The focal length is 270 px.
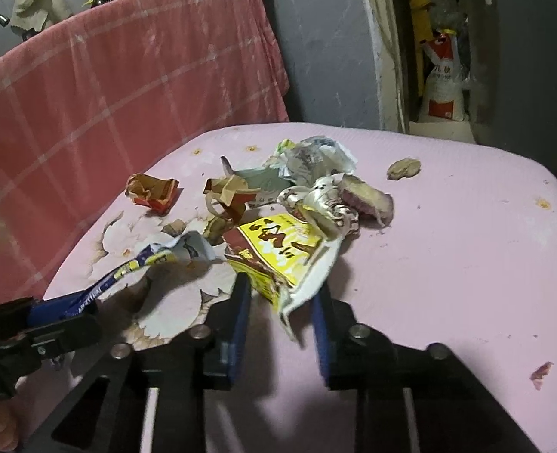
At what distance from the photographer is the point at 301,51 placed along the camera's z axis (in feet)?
1.72

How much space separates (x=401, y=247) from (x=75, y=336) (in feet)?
0.63

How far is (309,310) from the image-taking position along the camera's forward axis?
0.416ft

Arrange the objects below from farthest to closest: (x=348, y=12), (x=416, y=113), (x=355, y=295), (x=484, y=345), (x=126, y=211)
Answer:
(x=416, y=113)
(x=348, y=12)
(x=126, y=211)
(x=355, y=295)
(x=484, y=345)

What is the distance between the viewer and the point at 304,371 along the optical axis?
0.10 metres

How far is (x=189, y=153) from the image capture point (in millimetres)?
291

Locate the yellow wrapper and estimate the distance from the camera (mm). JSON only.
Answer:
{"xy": [278, 250], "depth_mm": 117}

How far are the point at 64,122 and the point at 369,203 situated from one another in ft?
1.07

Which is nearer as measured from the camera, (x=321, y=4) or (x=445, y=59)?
(x=321, y=4)

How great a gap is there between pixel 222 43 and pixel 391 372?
0.48 meters

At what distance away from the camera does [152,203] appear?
0.22 m

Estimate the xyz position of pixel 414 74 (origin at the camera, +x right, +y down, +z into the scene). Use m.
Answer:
(0.707, -0.775, 1.068)

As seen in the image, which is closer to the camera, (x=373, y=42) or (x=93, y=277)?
(x=93, y=277)

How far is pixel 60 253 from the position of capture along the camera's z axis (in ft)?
0.79

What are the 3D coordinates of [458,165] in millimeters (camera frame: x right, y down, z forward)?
(147, -48, 175)

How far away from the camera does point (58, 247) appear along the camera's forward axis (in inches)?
9.46

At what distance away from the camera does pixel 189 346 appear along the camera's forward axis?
71 millimetres

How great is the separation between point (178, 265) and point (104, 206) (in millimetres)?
213

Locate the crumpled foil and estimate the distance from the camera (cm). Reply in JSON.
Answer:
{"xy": [325, 200], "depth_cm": 14.9}
